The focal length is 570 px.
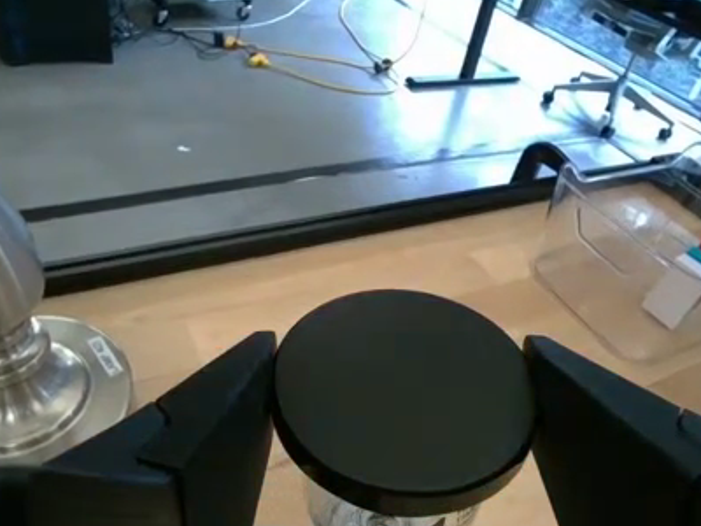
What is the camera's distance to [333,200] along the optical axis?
6.944ft

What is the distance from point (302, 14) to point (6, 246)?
3.681 metres

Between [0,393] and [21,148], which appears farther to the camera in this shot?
[21,148]

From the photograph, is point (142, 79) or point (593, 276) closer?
point (593, 276)

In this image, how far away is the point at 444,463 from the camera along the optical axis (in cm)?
8.5

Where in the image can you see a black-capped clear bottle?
(402, 404)

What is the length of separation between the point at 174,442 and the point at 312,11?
397.6 centimetres

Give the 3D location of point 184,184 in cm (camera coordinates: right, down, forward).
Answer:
(-59.4, -28.0, 202.0)

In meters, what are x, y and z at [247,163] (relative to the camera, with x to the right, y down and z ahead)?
(-0.401, -0.386, 2.204)

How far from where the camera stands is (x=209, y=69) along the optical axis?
2771mm

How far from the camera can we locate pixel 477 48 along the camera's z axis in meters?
3.116

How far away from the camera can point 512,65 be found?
136.59 inches

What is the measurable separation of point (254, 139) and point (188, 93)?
1.515ft

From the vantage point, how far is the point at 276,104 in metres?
2.617

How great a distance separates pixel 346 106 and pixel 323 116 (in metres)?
0.177

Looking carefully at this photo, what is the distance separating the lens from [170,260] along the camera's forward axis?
0.468 m

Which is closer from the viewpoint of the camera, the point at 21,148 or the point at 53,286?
the point at 53,286

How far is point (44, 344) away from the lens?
0.995 feet
